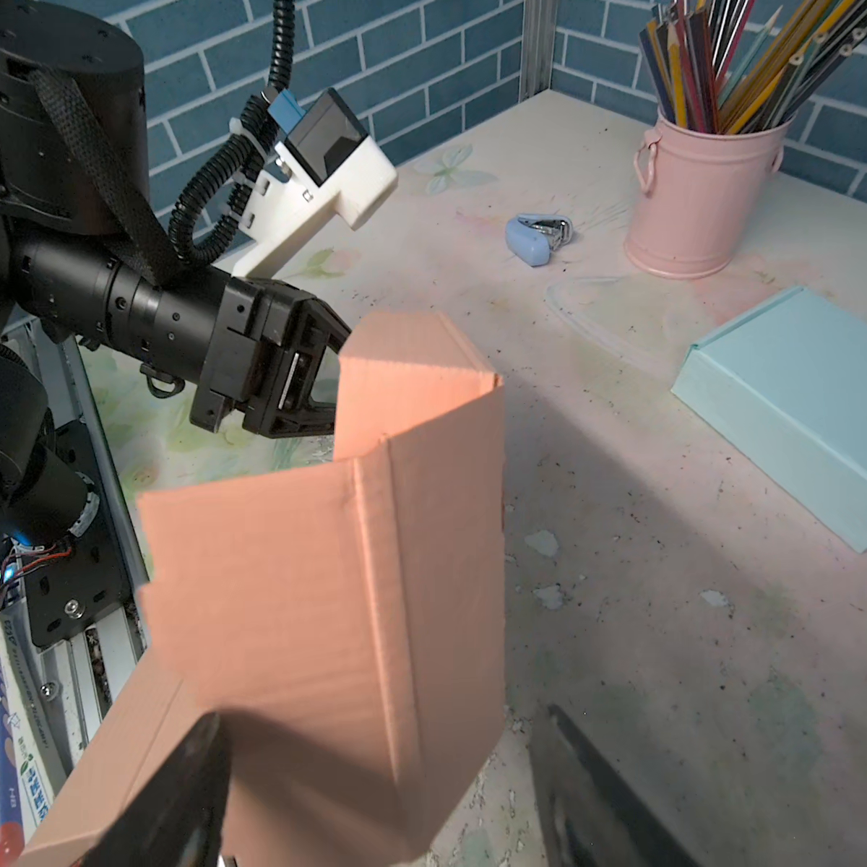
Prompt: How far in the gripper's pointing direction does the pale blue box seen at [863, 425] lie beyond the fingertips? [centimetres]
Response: 20.7

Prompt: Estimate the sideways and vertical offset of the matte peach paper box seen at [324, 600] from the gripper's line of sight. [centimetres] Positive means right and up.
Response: -0.7, 2.8

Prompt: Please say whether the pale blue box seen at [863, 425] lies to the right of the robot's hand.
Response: Yes.

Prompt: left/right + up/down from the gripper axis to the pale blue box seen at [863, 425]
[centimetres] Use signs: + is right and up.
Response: 30.1, -3.1

